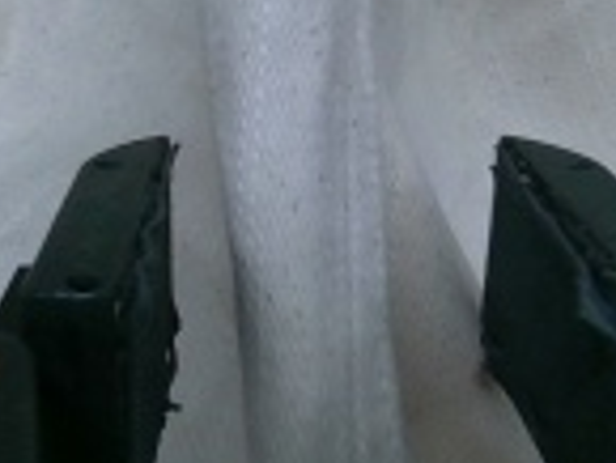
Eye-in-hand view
Less than 30 cm between the lens and pixel (456, 57)?
(a) No
(b) Yes
(b)

In this picture, how far from the camera is the cap at pixel (354, 2)?
(a) 9 cm
(b) 18 cm
(a)

Give me the depth of pixel (312, 261).
(a) 9 cm
(b) 33 cm
(c) 17 cm
(a)

Can you measure pixel (354, 78) to pixel (312, 261)? A rough figure will do.
2 cm

Could you tell me how far apart the cap at pixel (354, 2) and pixel (456, 57) really are?
(a) 4 cm
(b) 19 cm
(c) 9 cm
(c)

